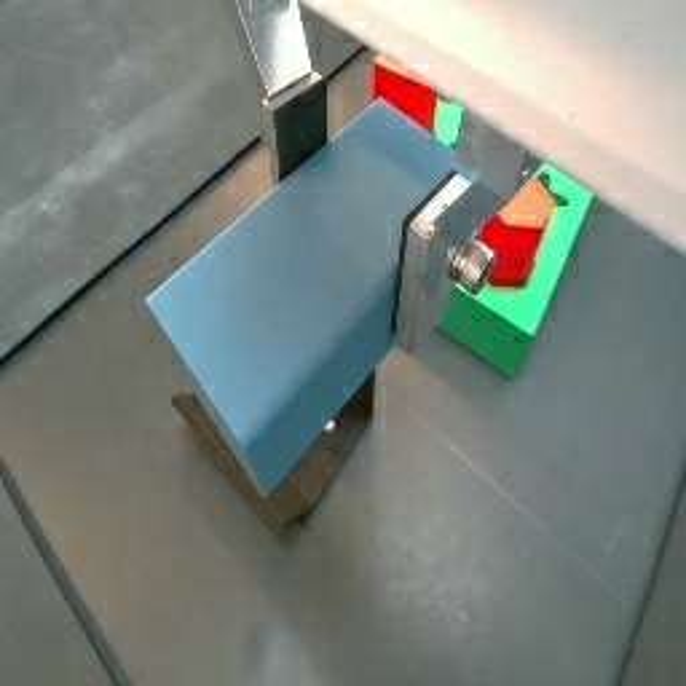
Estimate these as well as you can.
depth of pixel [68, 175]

about 16 inches

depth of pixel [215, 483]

about 13 inches

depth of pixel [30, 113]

about 16 inches

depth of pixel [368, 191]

about 5 inches

